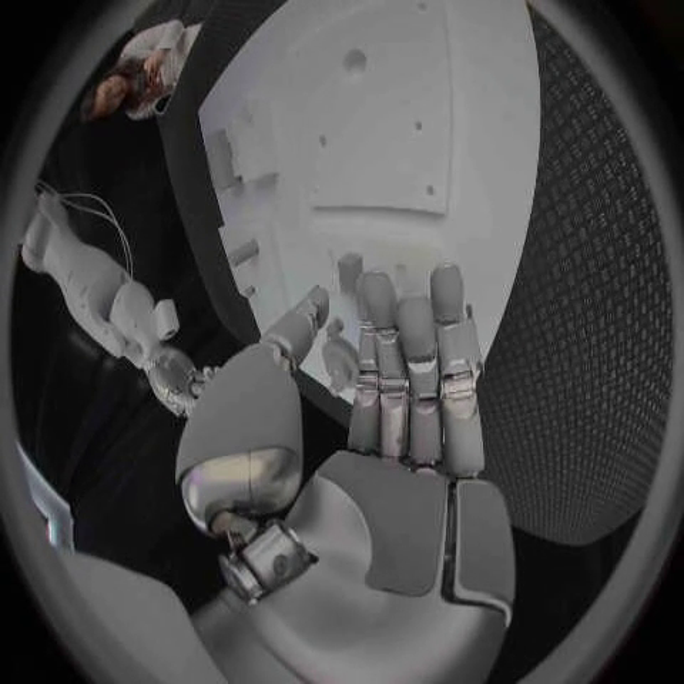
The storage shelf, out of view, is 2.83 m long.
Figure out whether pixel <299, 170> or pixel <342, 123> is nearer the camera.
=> pixel <342, 123>
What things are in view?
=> Robot hand, robot arm, white panel with holes, dark textured surface, person
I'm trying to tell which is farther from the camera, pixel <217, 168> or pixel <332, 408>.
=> pixel <332, 408>
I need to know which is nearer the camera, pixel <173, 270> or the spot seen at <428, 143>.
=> the spot seen at <428, 143>
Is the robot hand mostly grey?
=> Yes, it is
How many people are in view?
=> One person
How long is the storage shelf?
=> The storage shelf is 2.83 m long.
